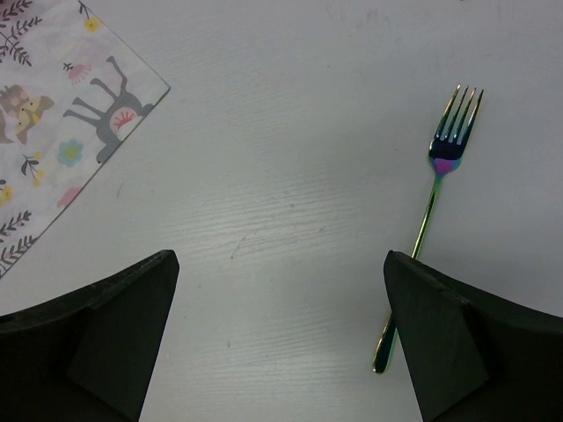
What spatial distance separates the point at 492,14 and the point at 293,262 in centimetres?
23.7

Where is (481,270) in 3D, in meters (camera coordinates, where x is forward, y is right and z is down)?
(0.240, 0.142, 0.042)

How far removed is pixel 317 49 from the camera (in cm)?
27.8

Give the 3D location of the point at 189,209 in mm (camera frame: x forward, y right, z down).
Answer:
(287, -73, 0)

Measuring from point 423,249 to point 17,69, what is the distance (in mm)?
405

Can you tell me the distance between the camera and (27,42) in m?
0.335

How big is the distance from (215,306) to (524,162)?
0.251 m

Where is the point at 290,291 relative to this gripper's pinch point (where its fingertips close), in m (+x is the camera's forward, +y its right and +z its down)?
(0.115, 0.009, 0.042)

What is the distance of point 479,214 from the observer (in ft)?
0.799

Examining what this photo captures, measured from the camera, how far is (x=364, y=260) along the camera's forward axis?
0.256m

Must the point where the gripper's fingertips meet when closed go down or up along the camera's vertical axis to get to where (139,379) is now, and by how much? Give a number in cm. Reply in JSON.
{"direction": "down", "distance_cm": 3.4}

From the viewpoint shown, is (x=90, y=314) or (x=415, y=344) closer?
(x=90, y=314)

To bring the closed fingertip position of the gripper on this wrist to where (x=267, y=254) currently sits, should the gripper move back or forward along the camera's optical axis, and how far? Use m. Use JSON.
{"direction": "forward", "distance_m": 0.122}

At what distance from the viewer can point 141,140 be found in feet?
0.990

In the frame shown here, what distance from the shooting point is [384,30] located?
269 millimetres

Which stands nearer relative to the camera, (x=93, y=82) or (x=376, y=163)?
(x=376, y=163)

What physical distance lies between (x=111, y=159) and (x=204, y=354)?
0.610ft

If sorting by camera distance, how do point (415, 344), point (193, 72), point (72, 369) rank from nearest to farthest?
point (72, 369) < point (415, 344) < point (193, 72)

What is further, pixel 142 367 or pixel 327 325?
pixel 327 325

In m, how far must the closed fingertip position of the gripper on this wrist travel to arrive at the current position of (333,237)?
0.120

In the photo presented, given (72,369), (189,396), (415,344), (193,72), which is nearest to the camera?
(72,369)

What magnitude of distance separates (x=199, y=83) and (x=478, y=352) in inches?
11.16

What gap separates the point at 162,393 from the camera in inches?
10.89

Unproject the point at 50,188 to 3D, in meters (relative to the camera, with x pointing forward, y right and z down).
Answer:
(0.315, -0.209, -0.019)

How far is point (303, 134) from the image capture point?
0.274m

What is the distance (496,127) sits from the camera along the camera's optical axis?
0.809ft

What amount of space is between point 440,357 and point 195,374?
227 mm
